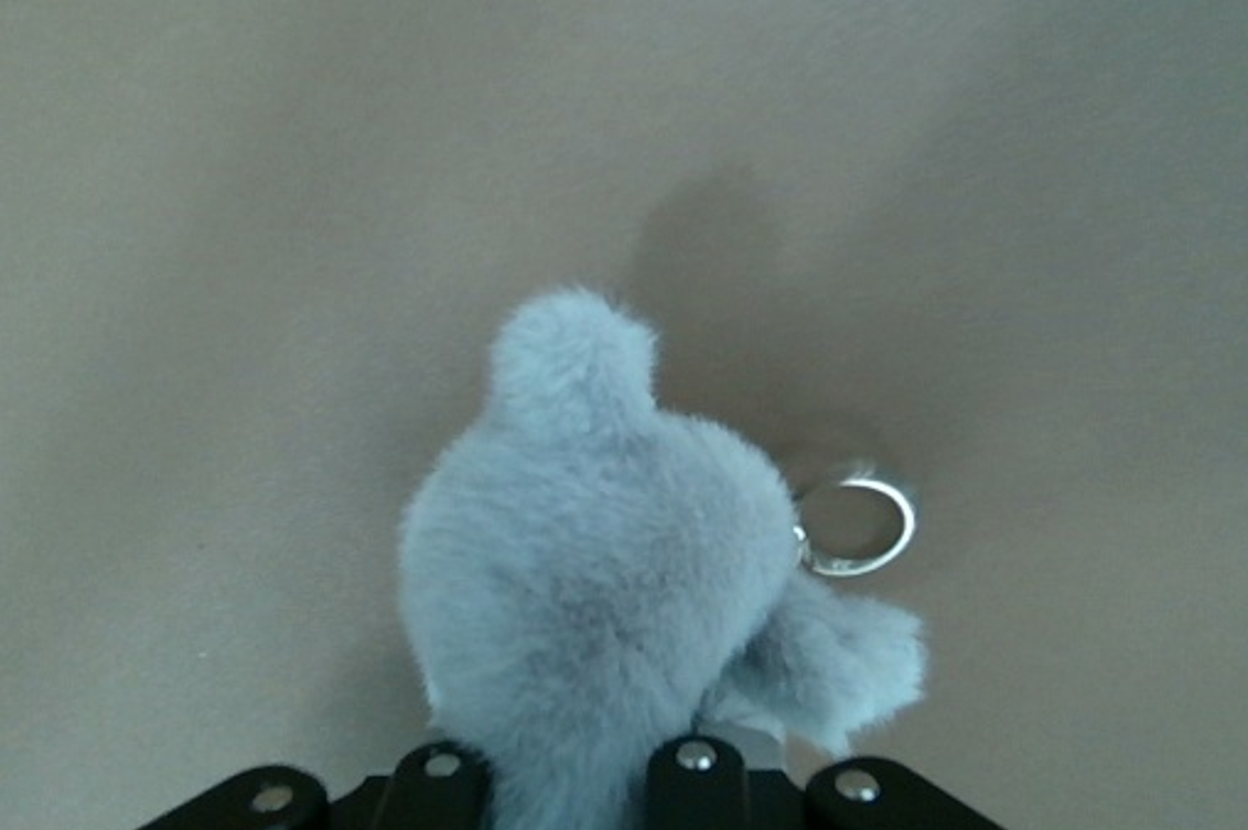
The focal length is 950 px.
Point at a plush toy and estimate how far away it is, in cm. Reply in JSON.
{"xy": [608, 593], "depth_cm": 12.8}
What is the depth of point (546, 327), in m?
0.14
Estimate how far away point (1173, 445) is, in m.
0.18
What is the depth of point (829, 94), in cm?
17.1
